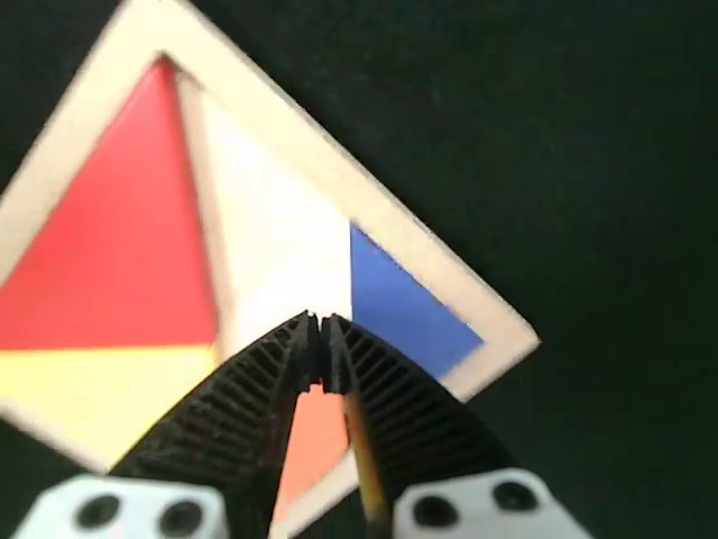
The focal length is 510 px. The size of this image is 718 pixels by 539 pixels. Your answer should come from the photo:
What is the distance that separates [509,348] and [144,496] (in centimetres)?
9.9

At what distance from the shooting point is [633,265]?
0.135m

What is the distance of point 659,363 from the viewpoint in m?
0.147

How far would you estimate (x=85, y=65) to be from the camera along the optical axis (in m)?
0.114

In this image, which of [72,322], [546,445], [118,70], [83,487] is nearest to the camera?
[83,487]

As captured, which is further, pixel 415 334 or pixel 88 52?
pixel 415 334

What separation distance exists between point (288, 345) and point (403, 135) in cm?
5.6

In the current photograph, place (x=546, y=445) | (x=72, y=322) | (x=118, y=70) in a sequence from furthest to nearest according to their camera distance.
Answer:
(x=546, y=445)
(x=72, y=322)
(x=118, y=70)

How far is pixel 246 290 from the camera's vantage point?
13.6cm

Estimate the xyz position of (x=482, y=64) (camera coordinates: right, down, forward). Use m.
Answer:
(0.029, -0.045, 0.116)

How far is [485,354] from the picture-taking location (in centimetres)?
14.1

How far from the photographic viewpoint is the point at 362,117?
12.0 centimetres

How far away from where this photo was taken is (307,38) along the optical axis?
0.371 ft

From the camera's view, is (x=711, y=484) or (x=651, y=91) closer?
(x=651, y=91)

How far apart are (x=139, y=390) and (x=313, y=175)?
3.17 inches

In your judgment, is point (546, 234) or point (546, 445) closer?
point (546, 234)

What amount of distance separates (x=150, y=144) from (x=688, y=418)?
0.170 metres

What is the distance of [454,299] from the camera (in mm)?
134

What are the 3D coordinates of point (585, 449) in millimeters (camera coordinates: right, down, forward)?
(72, 58, 159)

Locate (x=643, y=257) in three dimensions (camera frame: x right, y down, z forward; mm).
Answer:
(76, -1, 134)

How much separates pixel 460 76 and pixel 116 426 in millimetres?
136

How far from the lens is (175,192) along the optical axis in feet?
0.394

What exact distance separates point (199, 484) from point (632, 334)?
122mm
